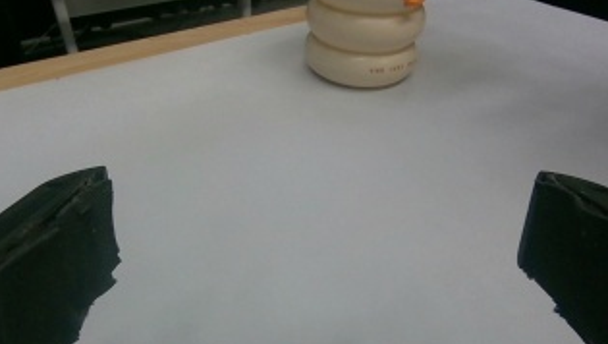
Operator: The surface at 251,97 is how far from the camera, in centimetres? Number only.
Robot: 35.2
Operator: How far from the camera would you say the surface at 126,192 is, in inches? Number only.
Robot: 10.0
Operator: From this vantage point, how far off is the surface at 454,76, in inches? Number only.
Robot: 15.8
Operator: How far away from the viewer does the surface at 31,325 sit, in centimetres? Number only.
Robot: 6.0
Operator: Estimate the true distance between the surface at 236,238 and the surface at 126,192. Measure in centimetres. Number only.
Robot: 8.0
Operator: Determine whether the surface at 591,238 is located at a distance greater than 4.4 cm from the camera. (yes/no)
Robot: Yes
